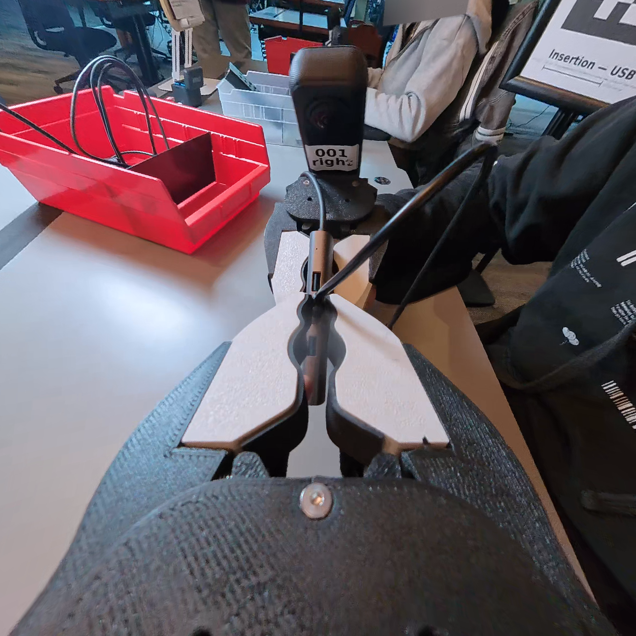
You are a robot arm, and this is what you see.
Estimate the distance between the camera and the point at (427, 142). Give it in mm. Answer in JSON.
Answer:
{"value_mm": 857}
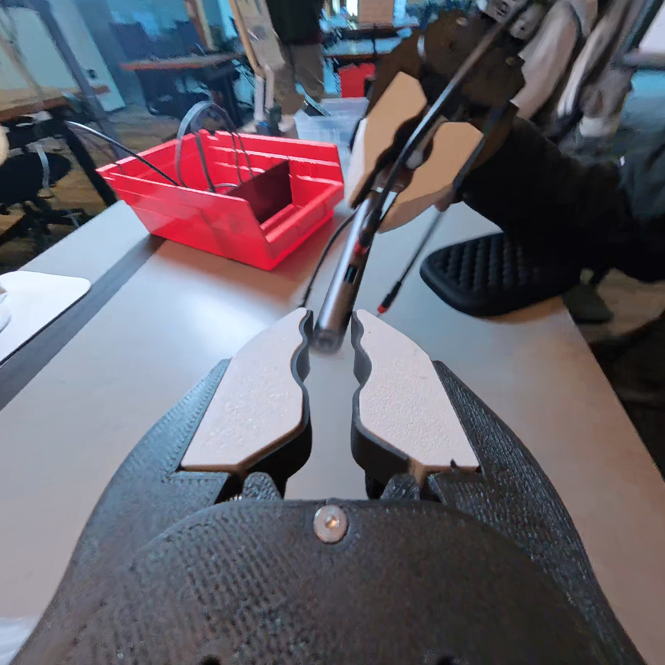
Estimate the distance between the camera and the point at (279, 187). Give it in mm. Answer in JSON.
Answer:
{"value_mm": 473}
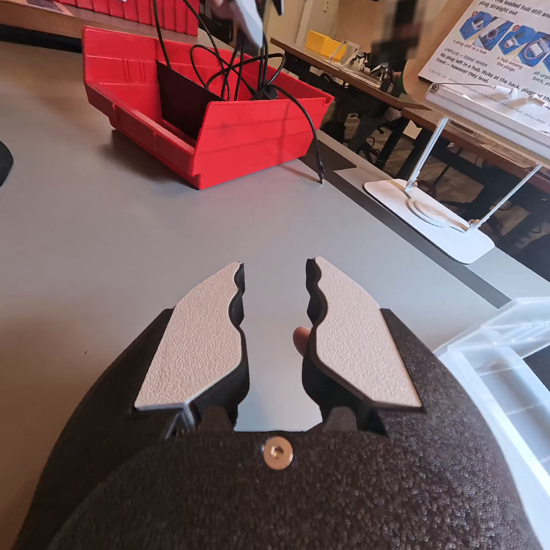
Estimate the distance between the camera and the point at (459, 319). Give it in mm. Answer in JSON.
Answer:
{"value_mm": 284}
